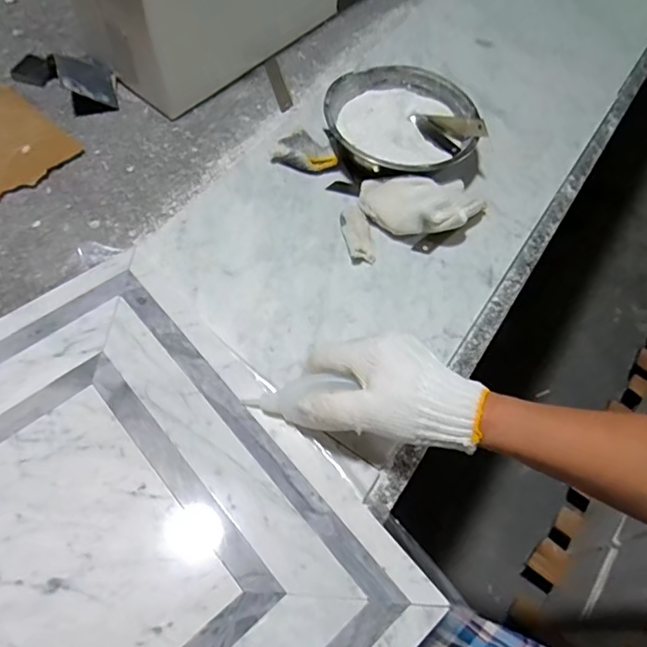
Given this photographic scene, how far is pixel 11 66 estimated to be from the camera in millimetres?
661

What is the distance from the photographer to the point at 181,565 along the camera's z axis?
1.177 feet

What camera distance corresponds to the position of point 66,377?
1.395ft

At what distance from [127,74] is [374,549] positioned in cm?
58.7

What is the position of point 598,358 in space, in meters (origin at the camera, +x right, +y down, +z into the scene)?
(0.801, 0.101, 1.539)

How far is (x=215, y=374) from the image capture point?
437 mm

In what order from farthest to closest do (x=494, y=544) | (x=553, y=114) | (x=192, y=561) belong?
1. (x=494, y=544)
2. (x=553, y=114)
3. (x=192, y=561)

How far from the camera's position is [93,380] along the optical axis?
425 millimetres

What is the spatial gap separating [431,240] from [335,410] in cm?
25.2

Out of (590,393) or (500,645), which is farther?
(590,393)

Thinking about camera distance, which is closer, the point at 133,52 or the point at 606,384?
the point at 133,52

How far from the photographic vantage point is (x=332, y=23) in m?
0.766

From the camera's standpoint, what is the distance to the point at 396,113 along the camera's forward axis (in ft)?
2.004

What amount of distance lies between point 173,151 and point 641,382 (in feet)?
4.071

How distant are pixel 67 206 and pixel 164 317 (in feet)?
0.630

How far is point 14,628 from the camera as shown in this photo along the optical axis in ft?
1.104

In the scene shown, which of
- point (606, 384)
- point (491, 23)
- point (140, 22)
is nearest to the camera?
point (140, 22)

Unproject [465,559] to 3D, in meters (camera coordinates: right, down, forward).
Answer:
(0.309, 0.514, 1.147)

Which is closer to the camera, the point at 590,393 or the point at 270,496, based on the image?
the point at 270,496

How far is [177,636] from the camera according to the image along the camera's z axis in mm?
339

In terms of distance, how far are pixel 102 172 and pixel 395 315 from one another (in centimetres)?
35.7

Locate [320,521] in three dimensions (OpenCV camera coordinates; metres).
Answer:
(-0.002, 0.144, 0.384)

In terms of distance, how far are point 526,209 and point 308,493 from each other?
39.3cm
